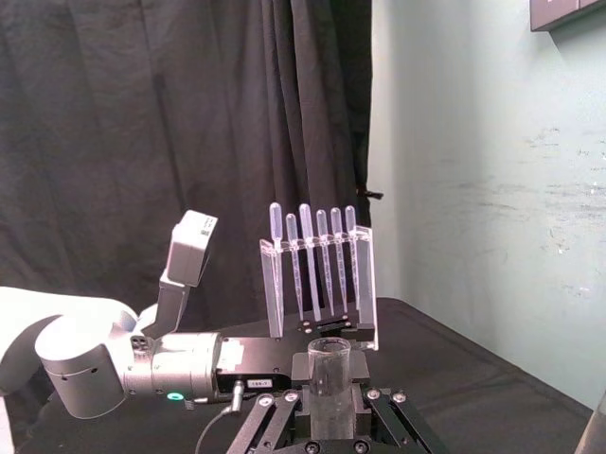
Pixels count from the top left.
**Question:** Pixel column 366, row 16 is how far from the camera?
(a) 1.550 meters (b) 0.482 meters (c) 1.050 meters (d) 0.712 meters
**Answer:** (c)

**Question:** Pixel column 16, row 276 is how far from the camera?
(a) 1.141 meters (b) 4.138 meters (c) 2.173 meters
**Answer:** (a)

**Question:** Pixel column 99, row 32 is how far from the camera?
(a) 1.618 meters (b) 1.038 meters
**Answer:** (b)

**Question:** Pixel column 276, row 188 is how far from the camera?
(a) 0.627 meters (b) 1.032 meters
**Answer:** (b)

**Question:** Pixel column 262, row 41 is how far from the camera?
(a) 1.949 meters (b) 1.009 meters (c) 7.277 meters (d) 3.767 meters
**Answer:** (b)

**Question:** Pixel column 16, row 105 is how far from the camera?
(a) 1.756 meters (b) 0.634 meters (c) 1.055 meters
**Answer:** (c)

